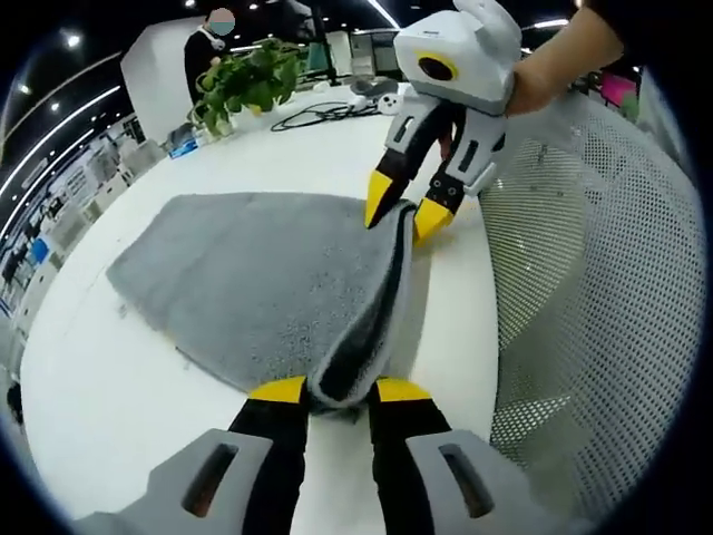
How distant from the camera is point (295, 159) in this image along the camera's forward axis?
0.354 m

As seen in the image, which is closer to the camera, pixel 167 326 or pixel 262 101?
pixel 167 326

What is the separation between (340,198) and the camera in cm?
23.3

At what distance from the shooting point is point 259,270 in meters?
0.182

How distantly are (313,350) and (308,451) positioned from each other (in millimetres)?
62

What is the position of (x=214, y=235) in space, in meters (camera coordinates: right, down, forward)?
(-0.142, -0.038, 0.219)

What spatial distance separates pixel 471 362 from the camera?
0.408 feet

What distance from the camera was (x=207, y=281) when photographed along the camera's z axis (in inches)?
7.01

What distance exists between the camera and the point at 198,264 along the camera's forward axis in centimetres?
19.3

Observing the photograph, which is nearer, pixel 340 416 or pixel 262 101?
pixel 340 416

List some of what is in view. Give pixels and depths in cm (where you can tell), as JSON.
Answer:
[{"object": "big white table", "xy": [123, 390]}, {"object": "leafy potted plant", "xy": [247, 80], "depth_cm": 44.5}, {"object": "grey towel", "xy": [256, 279], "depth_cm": 17.6}, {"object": "white mesh chair", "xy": [602, 279]}]

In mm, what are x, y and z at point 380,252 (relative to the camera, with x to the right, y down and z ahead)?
(24, -15, 181)

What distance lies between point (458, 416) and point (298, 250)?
0.168 m

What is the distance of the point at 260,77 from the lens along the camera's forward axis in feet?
1.464

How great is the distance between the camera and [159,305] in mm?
164

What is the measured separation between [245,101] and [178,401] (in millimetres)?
689

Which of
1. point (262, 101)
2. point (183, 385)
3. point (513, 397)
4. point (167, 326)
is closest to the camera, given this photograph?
point (513, 397)

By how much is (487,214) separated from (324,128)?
42.4 cm
